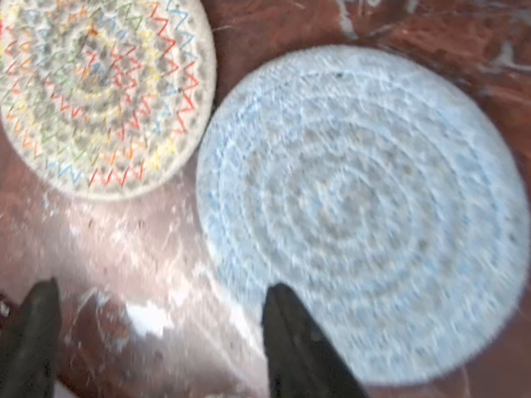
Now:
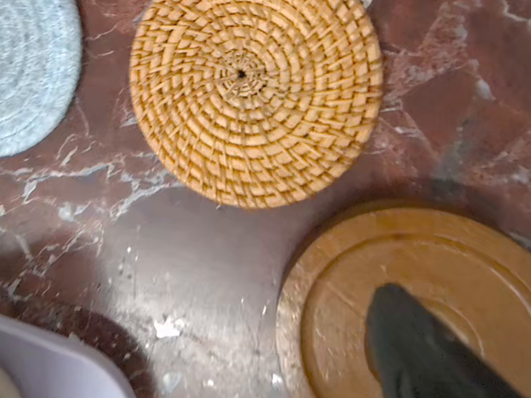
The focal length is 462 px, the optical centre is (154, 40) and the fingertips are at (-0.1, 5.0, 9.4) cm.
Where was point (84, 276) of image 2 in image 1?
out of view
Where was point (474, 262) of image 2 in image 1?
out of view
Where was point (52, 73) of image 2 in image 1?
[452, 316]
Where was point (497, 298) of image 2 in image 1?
out of view
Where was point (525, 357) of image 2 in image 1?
out of view
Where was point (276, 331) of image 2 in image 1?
out of view
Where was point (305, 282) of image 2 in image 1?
out of view
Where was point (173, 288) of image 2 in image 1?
out of view
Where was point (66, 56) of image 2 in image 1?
[490, 307]
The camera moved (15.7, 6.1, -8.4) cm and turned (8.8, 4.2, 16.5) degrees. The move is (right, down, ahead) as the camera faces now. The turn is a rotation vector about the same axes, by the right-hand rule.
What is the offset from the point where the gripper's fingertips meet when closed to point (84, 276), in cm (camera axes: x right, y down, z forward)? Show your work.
Match in image 1: out of view, so can't triangulate
Estimated depth ~ 23.0 cm
Right of the camera ~ -3.5 cm
Down from the camera ~ 11.0 cm
From the fingertips = (right, down, depth) - fingertips = (-3.5, 11.0, 23.0) - (-0.1, 5.0, 9.4) = (-3.4, 6.0, 13.6) cm
Between the fingers? no
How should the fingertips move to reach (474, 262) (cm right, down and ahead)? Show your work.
Match in image 1: out of view, so can't triangulate
Estimated depth ~ 17.0 cm
Right of the camera ~ 11.8 cm
Down from the camera ~ 7.7 cm
From the fingertips = (right, down, depth) - fingertips = (11.8, 7.7, 17.0) - (-0.1, 5.0, 9.4) = (11.9, 2.7, 7.6) cm
Between the fingers? no
